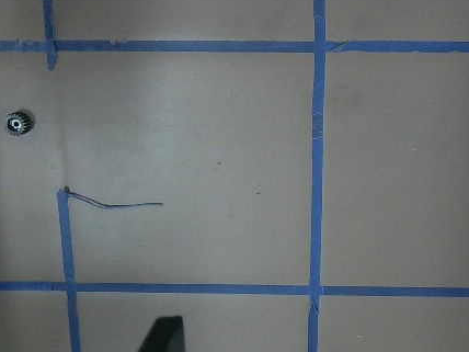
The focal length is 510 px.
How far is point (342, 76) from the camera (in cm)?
46.8
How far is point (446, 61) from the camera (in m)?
0.465
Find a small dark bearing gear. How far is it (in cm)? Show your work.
Location: (19, 122)
Endpoints: (6, 123), (33, 123)
Apparent span = 33 - 6 = 27 px
Real span ≈ 2.5 cm
Distance = focal length · real span / apparent span = 510 · 2.5 / 27 = 47.2 cm
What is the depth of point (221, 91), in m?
0.472
